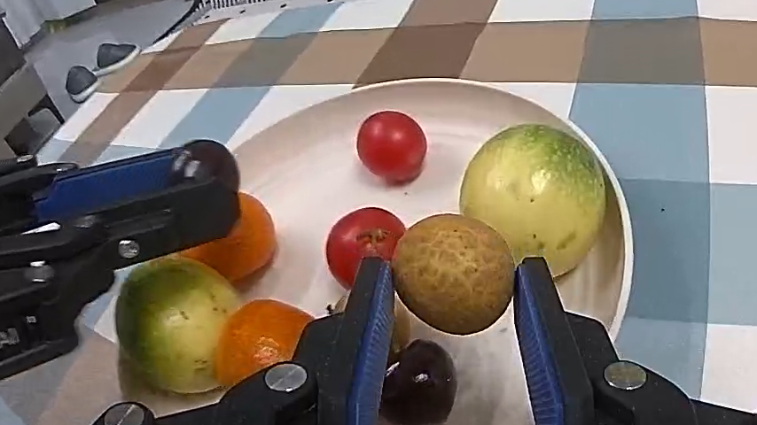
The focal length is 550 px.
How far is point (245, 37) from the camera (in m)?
0.46
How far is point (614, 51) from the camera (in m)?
0.30
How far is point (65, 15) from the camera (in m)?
2.73
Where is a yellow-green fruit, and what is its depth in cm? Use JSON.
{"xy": [533, 197], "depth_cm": 16.9}
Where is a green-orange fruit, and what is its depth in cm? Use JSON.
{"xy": [174, 321], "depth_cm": 16.4}
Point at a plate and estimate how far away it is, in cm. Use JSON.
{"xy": [595, 293], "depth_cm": 17.9}
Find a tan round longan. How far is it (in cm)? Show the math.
Pixel: (455, 273)
Edge pixels: (428, 324), (480, 220)
Span in pixels = sqrt((480 - 428)^2 + (324 - 220)^2) = 116 px
Physical span: about 2.8 cm
Depth = focal length * physical span / span in pixels = 550 * 2.8 / 116 = 13.3 cm
